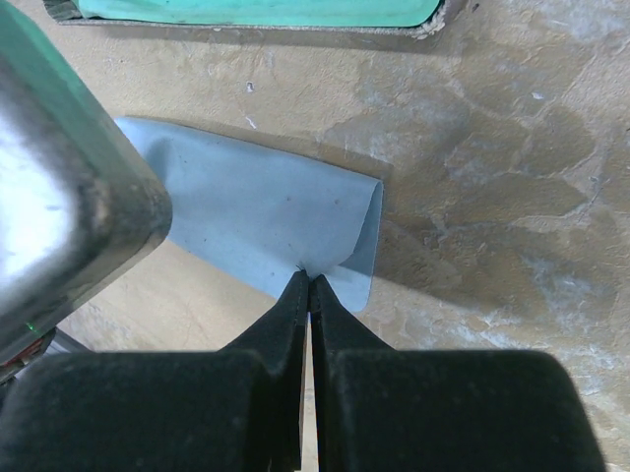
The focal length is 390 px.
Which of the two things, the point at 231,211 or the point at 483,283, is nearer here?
the point at 483,283

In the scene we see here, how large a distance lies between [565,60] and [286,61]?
0.082 m

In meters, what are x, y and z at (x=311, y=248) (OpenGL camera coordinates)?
(-0.004, -0.003, -0.154)

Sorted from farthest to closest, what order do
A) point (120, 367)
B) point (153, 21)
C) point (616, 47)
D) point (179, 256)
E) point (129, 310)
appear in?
point (129, 310), point (179, 256), point (153, 21), point (616, 47), point (120, 367)

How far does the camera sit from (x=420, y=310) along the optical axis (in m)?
0.149

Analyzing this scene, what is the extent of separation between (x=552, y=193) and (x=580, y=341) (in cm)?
5.1

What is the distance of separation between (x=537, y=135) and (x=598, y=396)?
0.091 metres

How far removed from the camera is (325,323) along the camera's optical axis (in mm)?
93

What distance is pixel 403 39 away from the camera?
0.109m

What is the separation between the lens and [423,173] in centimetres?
12.3

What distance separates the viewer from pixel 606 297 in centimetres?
11.2

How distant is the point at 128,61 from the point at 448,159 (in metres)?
0.145

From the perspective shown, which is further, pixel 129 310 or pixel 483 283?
pixel 129 310

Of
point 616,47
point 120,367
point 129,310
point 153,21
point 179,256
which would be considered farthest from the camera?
point 129,310

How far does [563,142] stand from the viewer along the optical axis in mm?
100

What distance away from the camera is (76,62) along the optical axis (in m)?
0.188

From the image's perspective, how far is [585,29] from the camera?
88 millimetres

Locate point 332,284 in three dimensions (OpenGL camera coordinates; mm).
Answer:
(4, -17, -156)

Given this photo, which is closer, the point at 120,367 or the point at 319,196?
the point at 120,367

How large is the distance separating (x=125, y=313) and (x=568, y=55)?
12.32 inches

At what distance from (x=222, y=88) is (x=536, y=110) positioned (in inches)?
4.31

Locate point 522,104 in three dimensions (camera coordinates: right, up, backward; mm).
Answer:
(53, 36, -101)

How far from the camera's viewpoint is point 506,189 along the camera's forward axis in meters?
0.113
